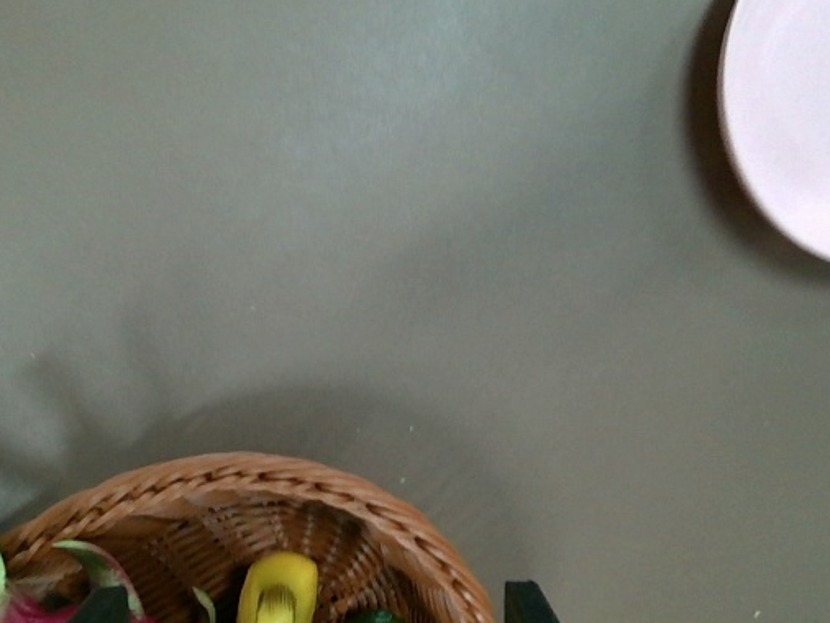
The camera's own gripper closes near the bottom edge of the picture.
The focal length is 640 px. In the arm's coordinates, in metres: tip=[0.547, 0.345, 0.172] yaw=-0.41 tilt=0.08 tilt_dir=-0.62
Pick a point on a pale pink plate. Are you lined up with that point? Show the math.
Pale pink plate: pixel (802, 45)
Going straight down, the gripper lands at: (312, 470)
Error right in the image: about 0.264 m
Error up in the image: about 0.201 m
Image right, in the arm's axes = (cos(yaw), sin(yaw)) = (cos(-0.41), sin(-0.41)) = (0.917, -0.399)
Image up, in the arm's axes = (-sin(yaw), cos(yaw)) = (0.399, 0.917)
Move = error right * image right + error up * image up = 0.264 * (0.917, -0.399) + 0.201 * (0.399, 0.917) = (0.322, 0.079) m
Goal = tip + move = (0.547, 0.345) + (0.322, 0.079) = (0.869, 0.424) m
Distance to move = sqrt(0.322^2 + 0.079^2) = 0.332 m
Lined up (within 0.02 m)? 0.332 >= 0.02, so no
